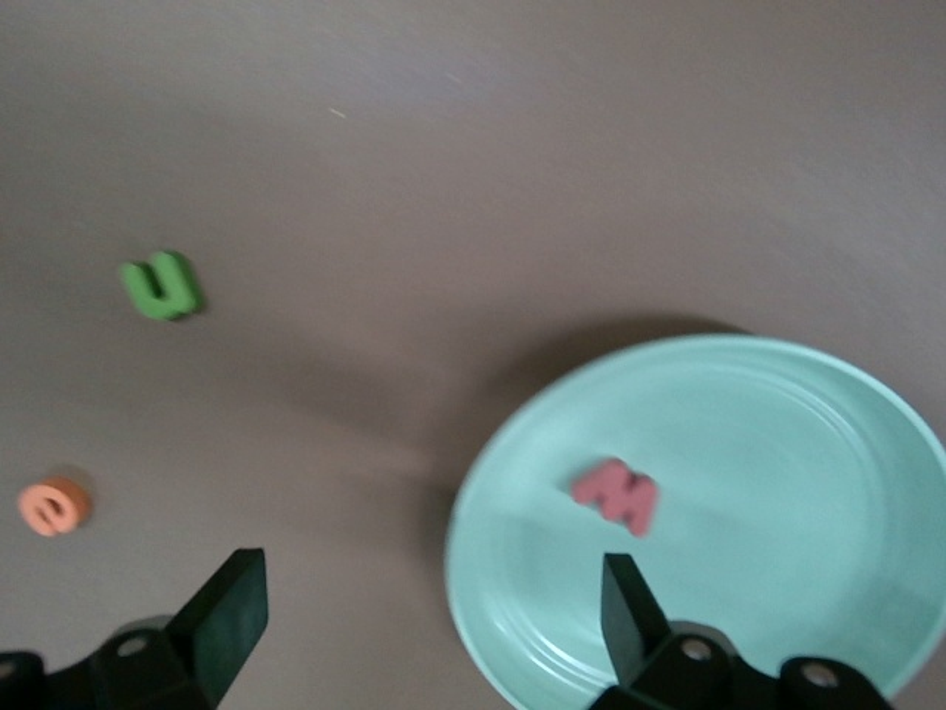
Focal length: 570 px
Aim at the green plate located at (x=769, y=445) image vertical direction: up
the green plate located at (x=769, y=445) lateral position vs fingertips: right by 129 millimetres
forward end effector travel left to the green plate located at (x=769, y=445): 65 millimetres
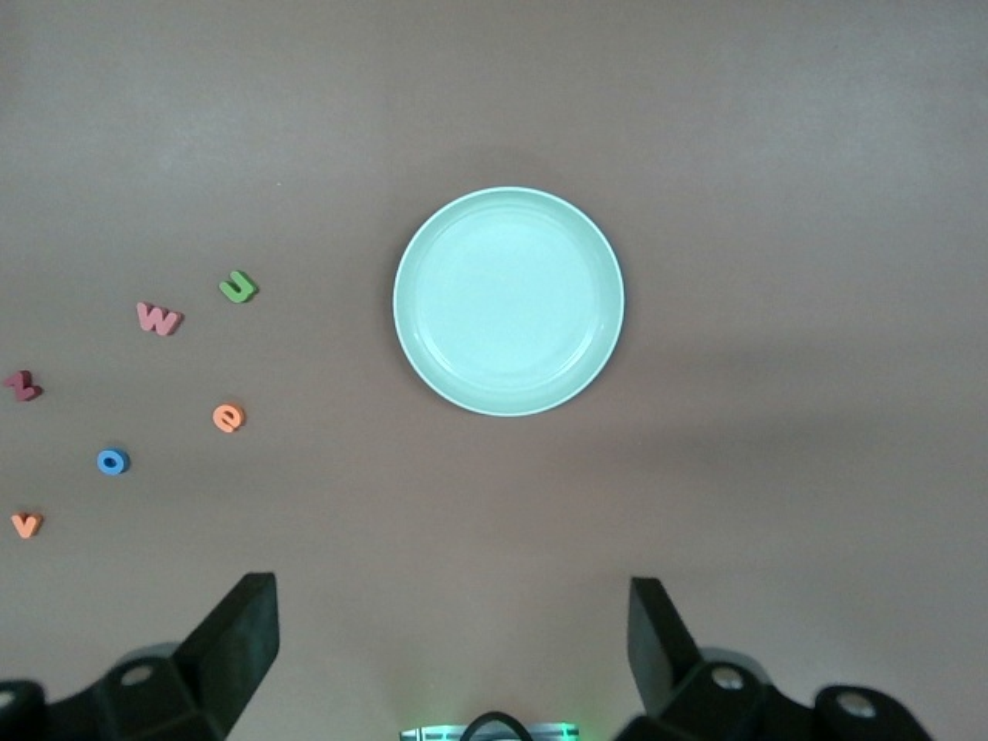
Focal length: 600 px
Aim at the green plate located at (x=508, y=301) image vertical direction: up
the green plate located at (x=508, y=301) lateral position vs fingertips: right by 24 millimetres
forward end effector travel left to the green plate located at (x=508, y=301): 382 millimetres
